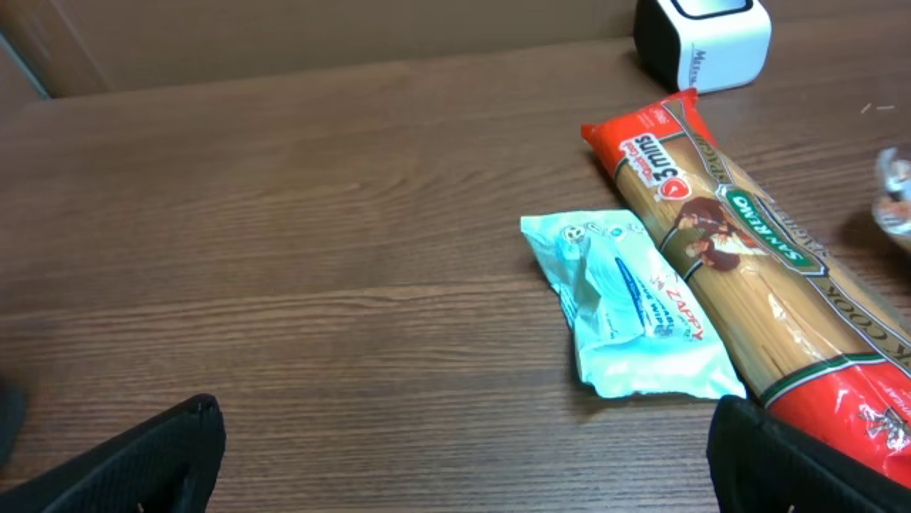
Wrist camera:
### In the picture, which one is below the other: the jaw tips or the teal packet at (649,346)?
the jaw tips

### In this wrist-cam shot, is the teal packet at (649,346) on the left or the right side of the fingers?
right

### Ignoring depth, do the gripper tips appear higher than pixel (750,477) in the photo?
yes

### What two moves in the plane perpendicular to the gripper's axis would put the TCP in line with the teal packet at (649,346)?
3.9 in to the right, 2.8 in down

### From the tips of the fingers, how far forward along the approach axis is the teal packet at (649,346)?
roughly 4.7 in

